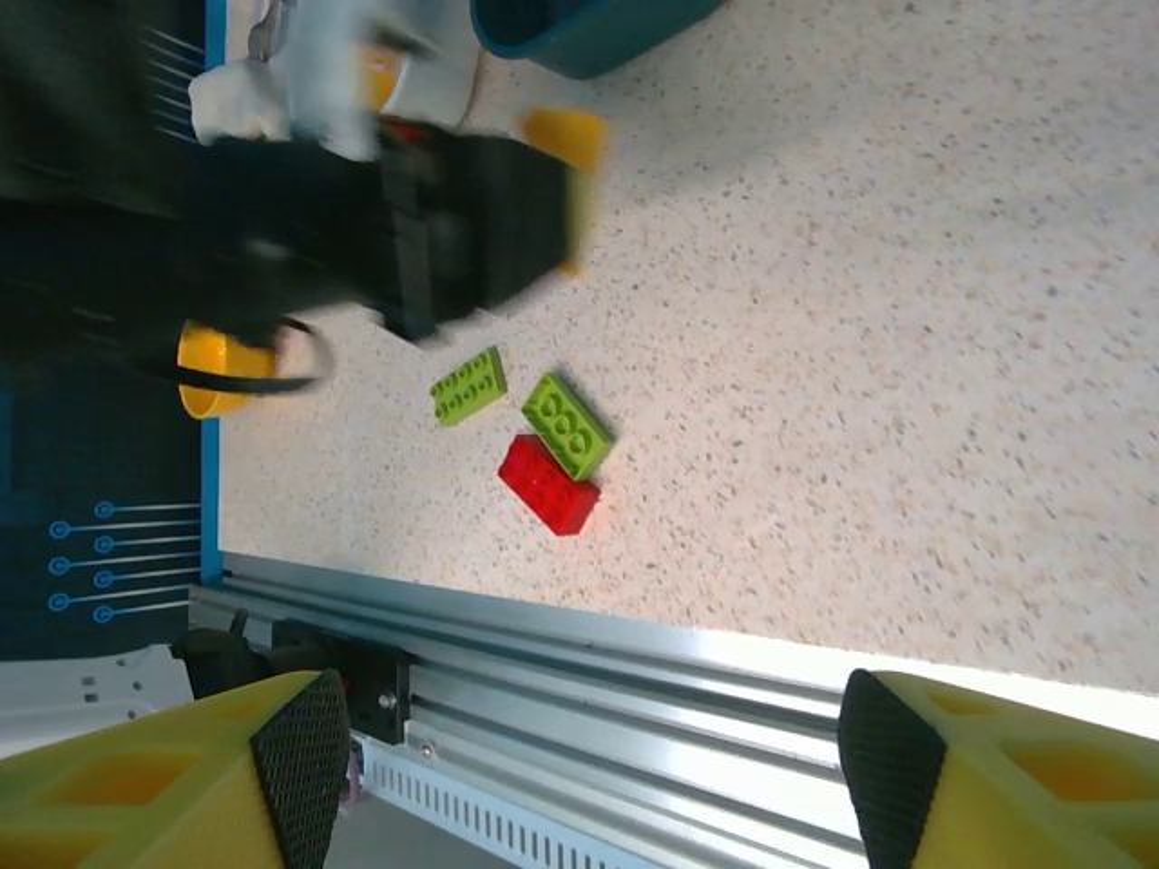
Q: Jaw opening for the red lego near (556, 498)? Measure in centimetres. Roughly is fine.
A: Roughly 3 centimetres
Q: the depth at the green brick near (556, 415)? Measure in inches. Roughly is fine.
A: Roughly 17 inches
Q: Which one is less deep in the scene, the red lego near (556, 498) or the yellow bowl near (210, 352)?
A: The red lego
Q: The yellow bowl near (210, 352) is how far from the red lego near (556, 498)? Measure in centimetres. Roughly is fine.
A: Roughly 46 centimetres
